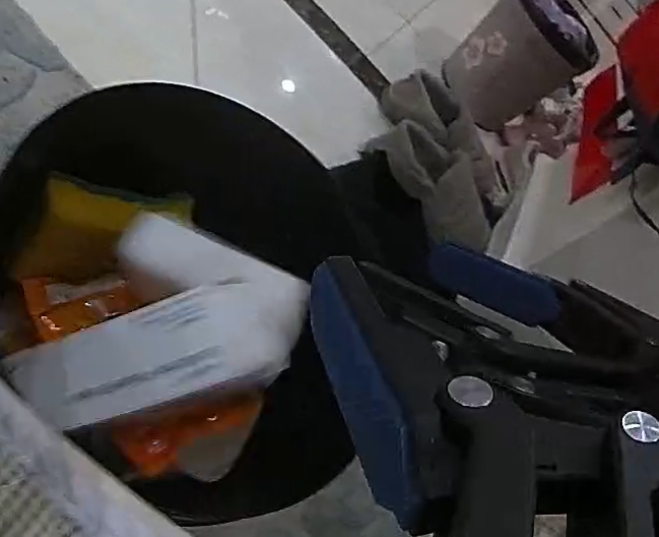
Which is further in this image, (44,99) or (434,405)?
(44,99)

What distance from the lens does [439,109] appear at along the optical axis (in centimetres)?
114.0

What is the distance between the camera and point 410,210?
96.8 cm

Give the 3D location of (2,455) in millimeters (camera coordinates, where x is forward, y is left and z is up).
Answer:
(113, 63, -42)

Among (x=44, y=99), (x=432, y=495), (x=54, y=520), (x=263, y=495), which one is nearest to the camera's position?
(x=432, y=495)

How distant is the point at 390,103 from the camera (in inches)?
43.64

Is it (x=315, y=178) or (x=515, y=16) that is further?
(x=515, y=16)

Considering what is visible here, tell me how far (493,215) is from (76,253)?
943 millimetres

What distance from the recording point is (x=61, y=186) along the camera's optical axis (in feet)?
0.95

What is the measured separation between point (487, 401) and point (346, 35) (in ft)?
3.90

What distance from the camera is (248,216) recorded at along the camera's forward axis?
0.35m

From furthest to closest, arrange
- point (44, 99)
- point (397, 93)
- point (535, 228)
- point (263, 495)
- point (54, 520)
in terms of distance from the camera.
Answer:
1. point (397, 93)
2. point (535, 228)
3. point (44, 99)
4. point (263, 495)
5. point (54, 520)

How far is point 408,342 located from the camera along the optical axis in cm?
10.1

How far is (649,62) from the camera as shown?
0.67m

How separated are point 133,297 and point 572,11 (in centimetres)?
121.6

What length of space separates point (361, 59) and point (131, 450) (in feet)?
3.42

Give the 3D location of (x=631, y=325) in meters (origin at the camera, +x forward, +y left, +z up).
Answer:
(0.210, -0.111, -0.026)

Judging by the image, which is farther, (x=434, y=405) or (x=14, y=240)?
(x=14, y=240)

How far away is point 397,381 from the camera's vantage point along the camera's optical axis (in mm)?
92

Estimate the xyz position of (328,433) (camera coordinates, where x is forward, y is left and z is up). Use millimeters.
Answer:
(298, -3, -80)

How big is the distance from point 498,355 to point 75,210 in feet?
0.73

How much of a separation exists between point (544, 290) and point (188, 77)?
2.466 ft

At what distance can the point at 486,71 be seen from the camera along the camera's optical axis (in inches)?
48.98
